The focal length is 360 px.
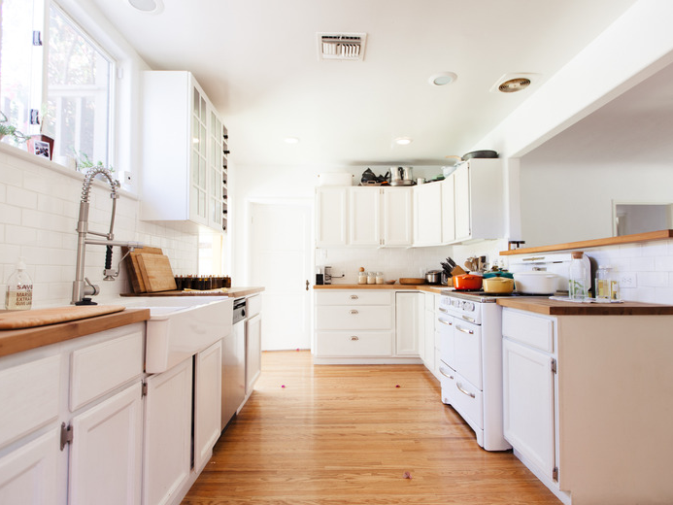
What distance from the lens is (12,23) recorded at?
5.18ft

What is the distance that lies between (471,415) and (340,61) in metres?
2.52

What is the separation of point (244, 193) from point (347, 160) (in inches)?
57.1

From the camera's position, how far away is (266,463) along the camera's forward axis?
6.57 feet

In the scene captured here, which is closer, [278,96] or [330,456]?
[330,456]

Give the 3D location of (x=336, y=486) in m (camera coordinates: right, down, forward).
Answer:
(0.00, 1.16, 1.81)

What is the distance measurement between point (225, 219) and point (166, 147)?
1.14m

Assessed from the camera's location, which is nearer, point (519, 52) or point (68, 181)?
point (68, 181)

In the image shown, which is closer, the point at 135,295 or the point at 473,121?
the point at 135,295

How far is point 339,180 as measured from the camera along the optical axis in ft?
15.0

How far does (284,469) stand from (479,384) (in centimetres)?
126

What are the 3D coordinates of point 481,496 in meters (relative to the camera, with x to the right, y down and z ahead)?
(0.68, 1.16, 1.74)

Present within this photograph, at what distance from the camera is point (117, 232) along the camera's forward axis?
216cm

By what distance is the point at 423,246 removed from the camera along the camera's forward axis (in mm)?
4467

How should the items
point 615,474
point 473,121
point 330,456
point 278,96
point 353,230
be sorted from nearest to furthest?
point 615,474 < point 330,456 < point 278,96 < point 473,121 < point 353,230

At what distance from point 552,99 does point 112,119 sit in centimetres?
310

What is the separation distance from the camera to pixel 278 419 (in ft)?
8.58

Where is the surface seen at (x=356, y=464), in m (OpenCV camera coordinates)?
(0.11, 1.17, 2.01)

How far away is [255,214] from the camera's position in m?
4.91

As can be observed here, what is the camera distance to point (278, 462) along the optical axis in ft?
6.63

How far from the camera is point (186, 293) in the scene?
89.8 inches

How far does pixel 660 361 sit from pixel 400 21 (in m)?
2.18

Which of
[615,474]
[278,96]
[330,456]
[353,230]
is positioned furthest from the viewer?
[353,230]
